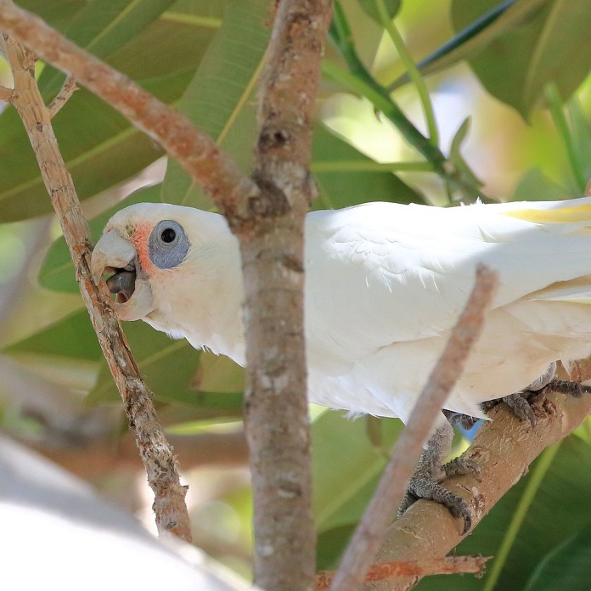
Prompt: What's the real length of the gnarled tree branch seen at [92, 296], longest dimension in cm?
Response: 25.1 cm.

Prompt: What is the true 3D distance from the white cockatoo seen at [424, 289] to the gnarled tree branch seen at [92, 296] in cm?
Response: 17.5 cm.

